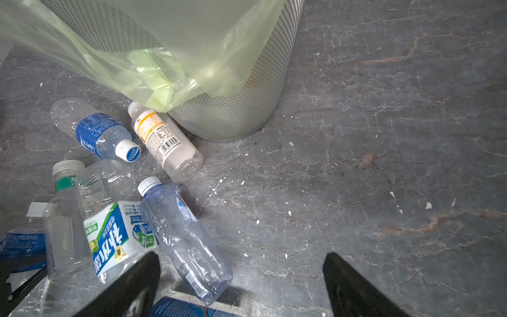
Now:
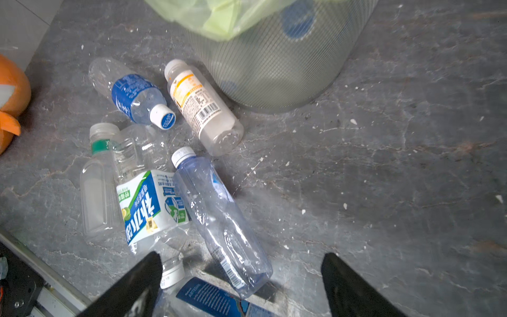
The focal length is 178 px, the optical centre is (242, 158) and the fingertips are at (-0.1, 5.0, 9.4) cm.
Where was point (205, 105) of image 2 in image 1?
[166, 139]
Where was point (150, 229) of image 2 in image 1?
[118, 257]
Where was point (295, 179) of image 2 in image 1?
[249, 195]
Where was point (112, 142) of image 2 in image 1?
[77, 179]
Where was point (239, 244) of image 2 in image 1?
[205, 259]
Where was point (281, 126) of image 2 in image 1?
[235, 151]
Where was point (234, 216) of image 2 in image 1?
[198, 234]
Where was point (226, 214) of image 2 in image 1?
[192, 233]
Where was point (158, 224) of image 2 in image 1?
[126, 251]
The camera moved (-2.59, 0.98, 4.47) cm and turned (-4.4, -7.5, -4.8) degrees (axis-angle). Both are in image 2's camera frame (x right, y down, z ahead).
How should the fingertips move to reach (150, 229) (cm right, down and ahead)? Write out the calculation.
Match in image 1: (118, 257)
Lens distortion: small
With the camera's turn undone = (118, 257) rotated by (4.4, 7.5, 4.8) degrees = (147, 225)
Shift in y = 225 - 229 = -4 px, too small to triangulate
Depth ≈ 20.6 cm
Right of the camera ≈ -10.6 cm
Down from the camera ≈ 7.7 cm
Offset = (right, down, depth) - fingertips = (-10.6, 7.7, 20.6) - (-0.1, 5.0, 9.4) = (-10.5, 2.7, 11.2) cm
Between the fingers? no
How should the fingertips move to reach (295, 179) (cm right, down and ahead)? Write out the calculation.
Match in image 1: (249, 195)
Lens distortion: small
With the camera's turn undone = (249, 195) rotated by (4.4, 7.5, 4.8) degrees = (270, 183)
Shift in x = 270 - 295 = -25 px
Pixels from centre = 270 - 242 = 28 px
Depth = (focal length × move right - pixels from centre × move ahead) / shift = (178 × (-2.59) - 28 × 4.47) / (-25) = (-461.02 - 125.16) / (-25) = -586.18 / (-25) = 23.4 cm
Right of the camera ≈ 7.0 cm
Down from the camera ≈ 2.6 cm
Offset = (right, down, depth) - fingertips = (7.0, 2.6, 23.4) - (-0.1, 5.0, 9.4) = (7.1, -2.4, 14.0) cm
Between the fingers? no
